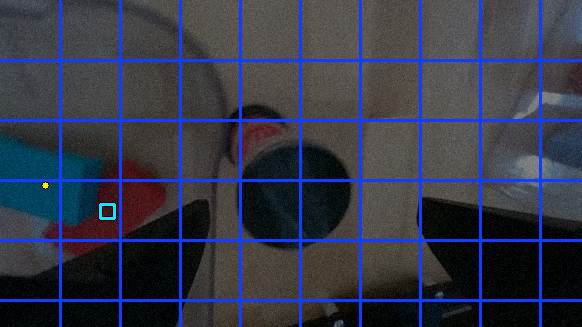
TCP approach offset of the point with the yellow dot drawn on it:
1.6 in
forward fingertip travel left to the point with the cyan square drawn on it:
2.2 in
